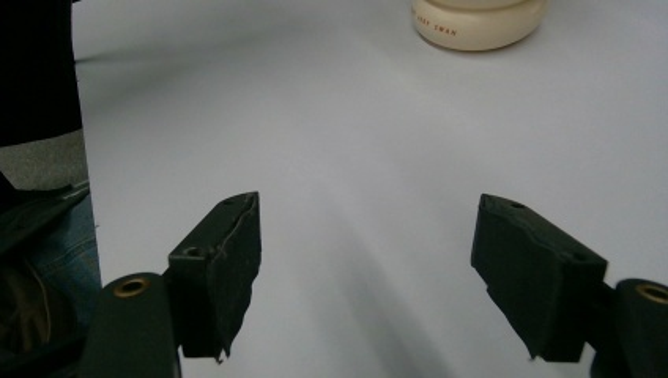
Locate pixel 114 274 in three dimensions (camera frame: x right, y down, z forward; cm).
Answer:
(-12.9, 5.0, 19.9)

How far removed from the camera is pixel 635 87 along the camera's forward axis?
217mm

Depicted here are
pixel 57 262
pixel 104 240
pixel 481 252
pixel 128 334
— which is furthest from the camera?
pixel 57 262

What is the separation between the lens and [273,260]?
0.19m

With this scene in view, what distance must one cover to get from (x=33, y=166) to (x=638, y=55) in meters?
1.61

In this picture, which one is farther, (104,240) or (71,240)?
(71,240)

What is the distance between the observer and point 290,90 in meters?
0.28

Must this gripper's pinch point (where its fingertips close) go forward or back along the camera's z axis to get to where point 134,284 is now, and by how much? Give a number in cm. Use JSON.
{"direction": "back", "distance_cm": 4.3}

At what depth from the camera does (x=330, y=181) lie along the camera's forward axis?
8.41 inches

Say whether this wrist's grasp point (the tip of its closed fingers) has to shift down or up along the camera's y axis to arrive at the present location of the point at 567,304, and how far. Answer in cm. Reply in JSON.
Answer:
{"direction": "down", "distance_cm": 1.7}

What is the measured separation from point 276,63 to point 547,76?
0.699ft

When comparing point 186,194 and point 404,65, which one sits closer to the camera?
point 186,194

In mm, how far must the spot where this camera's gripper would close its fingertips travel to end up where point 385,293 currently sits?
72

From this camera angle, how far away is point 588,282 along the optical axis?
6.7 centimetres

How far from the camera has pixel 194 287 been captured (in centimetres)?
6.9

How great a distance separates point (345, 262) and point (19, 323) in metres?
0.28

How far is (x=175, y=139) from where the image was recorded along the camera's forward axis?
26.5cm

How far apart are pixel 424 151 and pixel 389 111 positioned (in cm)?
4.5

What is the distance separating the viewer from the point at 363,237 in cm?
18.7

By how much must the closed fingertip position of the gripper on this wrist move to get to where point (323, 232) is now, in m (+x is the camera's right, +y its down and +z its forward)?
(-0.014, 0.018, 0.080)

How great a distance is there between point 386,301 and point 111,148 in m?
0.24

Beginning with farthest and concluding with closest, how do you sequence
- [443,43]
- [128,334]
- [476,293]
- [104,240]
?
[443,43]
[104,240]
[476,293]
[128,334]

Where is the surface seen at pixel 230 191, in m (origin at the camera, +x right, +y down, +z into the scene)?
(-0.067, 0.002, 0.223)

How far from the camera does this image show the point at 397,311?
160mm

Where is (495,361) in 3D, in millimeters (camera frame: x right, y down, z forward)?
(67, 72, 141)

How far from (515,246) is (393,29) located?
273 mm
